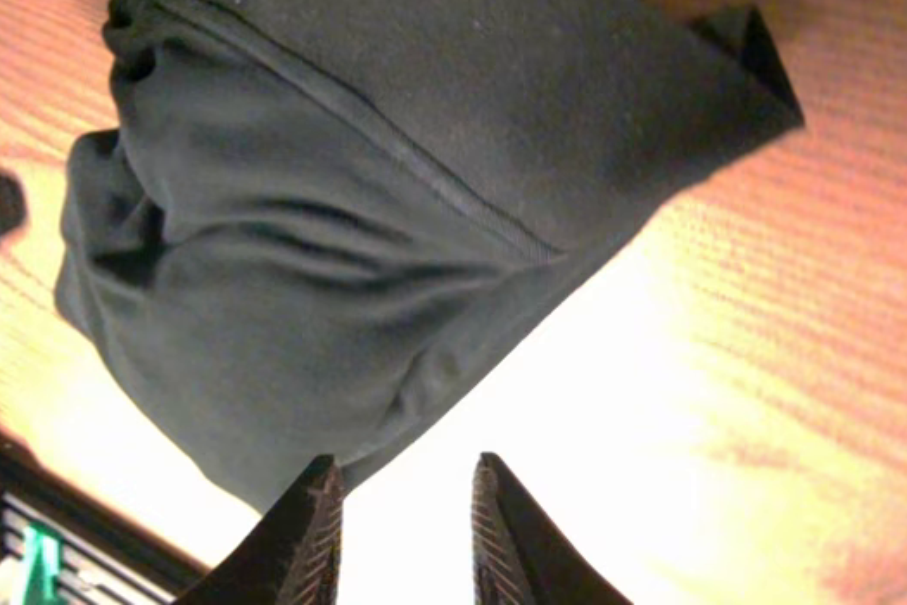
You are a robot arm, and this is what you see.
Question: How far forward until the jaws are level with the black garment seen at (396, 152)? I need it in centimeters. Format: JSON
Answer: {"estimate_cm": 9.0}

